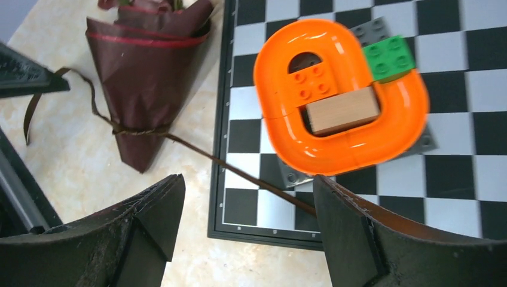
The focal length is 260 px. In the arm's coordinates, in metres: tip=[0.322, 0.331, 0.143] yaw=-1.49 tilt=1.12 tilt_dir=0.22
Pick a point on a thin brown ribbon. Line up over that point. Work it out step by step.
Thin brown ribbon: at (120, 130)
Going straight down, the gripper lands at: (279, 191)
Gap right in the image ≈ -0.165 m
Gap up in the image ≈ 0.065 m
Image right, in the arm's axes = (cos(yaw), sin(yaw)) = (cos(-1.49), sin(-1.49)) = (0.081, -0.997)
Image up, in the arm's axes = (-sin(yaw), cos(yaw)) = (0.997, 0.081)
Move = gap right × image right + gap up × image up = -0.165 × (0.081, -0.997) + 0.065 × (0.997, 0.081) = (0.051, 0.170) m
Goal = tip + move = (0.322, 0.331) + (0.051, 0.170) = (0.373, 0.501) m
Length of the move = √(0.051² + 0.170²) = 0.177 m
Already lined up (within 0.02 m)? 0.177 ≥ 0.02, so no
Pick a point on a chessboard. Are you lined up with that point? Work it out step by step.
Chessboard: at (440, 185)
Going straight down, the gripper lands at: (279, 191)
Gap right in the image ≈ 0.133 m
Gap up in the image ≈ 0.001 m
Image right, in the arm's axes = (cos(yaw), sin(yaw)) = (cos(-1.49), sin(-1.49)) = (0.081, -0.997)
Image up, in the arm's axes = (-sin(yaw), cos(yaw)) = (0.997, 0.081)
Move = gap right × image right + gap up × image up = 0.133 × (0.081, -0.997) + 0.001 × (0.997, 0.081) = (0.012, -0.133) m
Goal = tip + move = (0.322, 0.331) + (0.012, -0.133) = (0.334, 0.198) m
Length of the move = √(0.012² + (-0.133)²) = 0.134 m
Lined up (within 0.02 m)? 0.134 ≥ 0.02, so no
